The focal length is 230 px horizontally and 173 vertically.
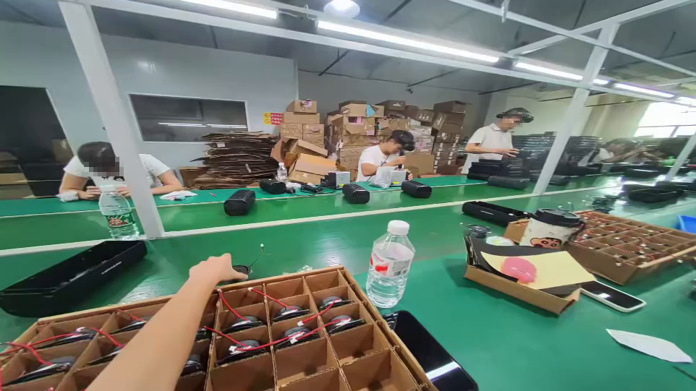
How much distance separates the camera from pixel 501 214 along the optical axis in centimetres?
99.0

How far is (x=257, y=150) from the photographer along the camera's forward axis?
345.0 cm

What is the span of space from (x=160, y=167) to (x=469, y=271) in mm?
1802

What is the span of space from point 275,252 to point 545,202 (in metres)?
1.93

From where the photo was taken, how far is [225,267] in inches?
15.93

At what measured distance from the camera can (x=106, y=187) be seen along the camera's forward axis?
622mm

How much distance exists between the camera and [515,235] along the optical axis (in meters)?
0.78

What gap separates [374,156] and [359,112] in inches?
77.99

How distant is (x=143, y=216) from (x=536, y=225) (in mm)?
1126

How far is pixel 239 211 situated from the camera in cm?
91.6

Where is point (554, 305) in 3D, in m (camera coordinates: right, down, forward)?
(0.387, 0.277, 0.455)

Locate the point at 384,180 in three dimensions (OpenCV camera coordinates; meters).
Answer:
(0.241, -0.130, 1.564)

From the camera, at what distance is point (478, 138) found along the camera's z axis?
7.860ft

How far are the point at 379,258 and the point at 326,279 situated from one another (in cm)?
13.3

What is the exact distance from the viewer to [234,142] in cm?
338.1

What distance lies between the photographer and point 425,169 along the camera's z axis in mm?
5331

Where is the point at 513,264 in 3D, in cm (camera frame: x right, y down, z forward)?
(36.9, 20.5, 53.4)
